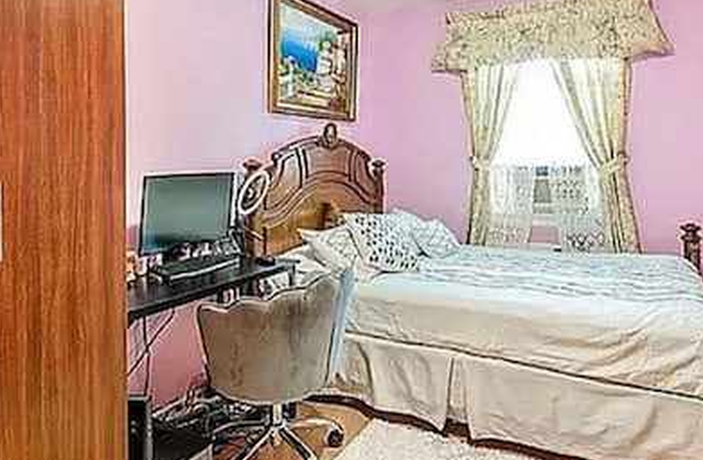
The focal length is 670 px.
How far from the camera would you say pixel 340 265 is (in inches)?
135

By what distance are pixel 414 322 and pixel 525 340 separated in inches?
20.3

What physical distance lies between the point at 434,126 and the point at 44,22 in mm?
3666

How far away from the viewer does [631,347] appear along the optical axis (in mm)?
2641

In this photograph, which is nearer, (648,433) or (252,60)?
(648,433)

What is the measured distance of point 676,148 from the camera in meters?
4.32

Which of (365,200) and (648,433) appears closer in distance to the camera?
(648,433)

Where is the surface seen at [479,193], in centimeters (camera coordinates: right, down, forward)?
(91, -27, 478)

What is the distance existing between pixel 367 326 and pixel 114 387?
151cm

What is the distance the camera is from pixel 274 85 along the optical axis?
12.6 ft

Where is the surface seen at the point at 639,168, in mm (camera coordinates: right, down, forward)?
(1886, -413, 4411)

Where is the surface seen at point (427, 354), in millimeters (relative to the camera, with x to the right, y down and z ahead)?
(343, 566, 3095)

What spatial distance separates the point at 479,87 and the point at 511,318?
7.55 ft

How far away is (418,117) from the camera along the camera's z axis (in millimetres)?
5051

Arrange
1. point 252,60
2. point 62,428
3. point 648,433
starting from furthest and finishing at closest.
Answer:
point 252,60, point 648,433, point 62,428

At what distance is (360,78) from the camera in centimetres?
501

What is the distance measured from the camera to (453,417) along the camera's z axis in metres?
3.06

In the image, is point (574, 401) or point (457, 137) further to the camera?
point (457, 137)

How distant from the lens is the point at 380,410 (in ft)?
10.7

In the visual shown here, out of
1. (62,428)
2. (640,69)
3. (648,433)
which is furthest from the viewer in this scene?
(640,69)

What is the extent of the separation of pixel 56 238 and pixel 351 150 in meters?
3.01

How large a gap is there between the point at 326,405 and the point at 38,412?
6.23 ft

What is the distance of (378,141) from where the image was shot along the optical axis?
205 inches
